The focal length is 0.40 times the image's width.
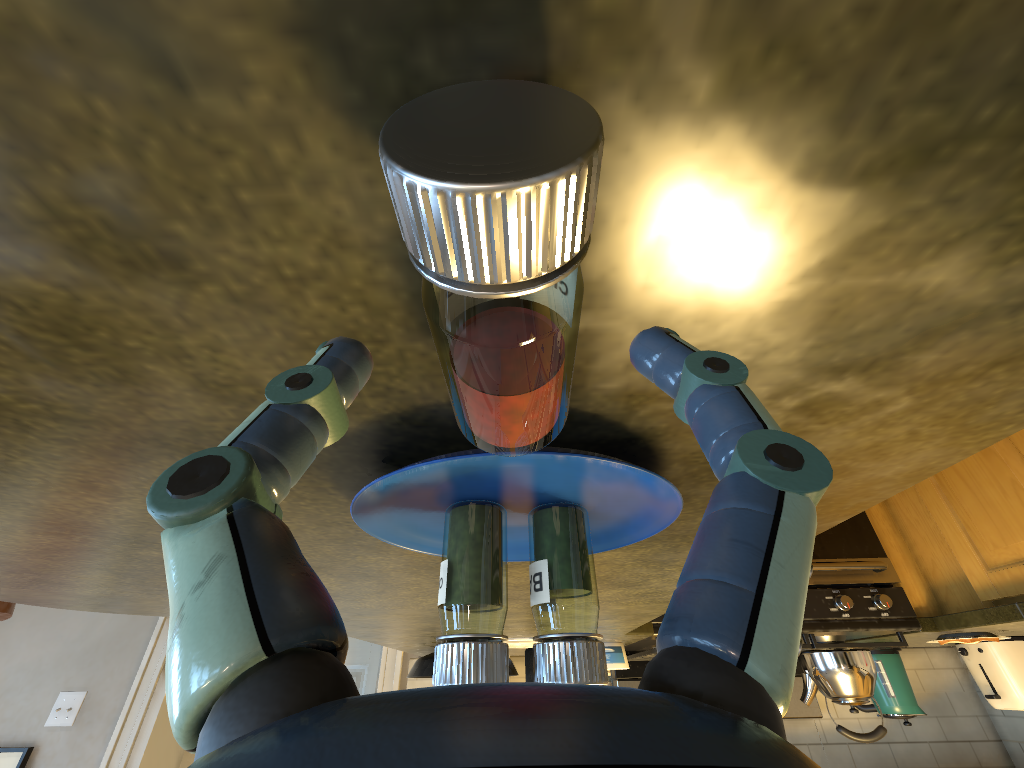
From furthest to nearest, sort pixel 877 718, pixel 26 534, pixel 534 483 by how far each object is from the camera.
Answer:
pixel 877 718, pixel 26 534, pixel 534 483

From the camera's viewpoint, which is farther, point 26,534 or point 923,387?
point 26,534

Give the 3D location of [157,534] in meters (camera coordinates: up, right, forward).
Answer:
(-0.120, -0.283, 0.344)

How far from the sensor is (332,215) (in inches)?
4.52

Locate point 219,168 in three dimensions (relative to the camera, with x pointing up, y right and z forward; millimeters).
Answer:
(52, -71, 104)

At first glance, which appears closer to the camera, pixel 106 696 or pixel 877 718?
pixel 877 718

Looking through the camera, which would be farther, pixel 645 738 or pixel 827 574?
pixel 827 574

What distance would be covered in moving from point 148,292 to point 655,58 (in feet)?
0.513

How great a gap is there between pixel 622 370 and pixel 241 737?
6.25 inches

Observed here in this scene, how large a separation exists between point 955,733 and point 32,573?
2.753m

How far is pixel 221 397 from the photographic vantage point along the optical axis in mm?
185

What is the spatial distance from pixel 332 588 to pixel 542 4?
610 mm

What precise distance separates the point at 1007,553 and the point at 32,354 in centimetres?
173.7

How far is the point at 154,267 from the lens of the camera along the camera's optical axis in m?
0.128

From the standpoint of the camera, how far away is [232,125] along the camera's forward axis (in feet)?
0.316

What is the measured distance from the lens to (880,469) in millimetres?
261

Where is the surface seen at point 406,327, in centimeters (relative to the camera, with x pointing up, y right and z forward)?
(2.0, -3.7, 15.1)

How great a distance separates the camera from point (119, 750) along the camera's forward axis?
1.684m

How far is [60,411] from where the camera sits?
19.2cm

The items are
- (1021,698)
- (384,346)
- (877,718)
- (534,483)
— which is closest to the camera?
(384,346)

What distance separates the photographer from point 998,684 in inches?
51.92

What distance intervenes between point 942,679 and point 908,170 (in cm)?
263.9

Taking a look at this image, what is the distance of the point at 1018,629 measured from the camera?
119.7 centimetres
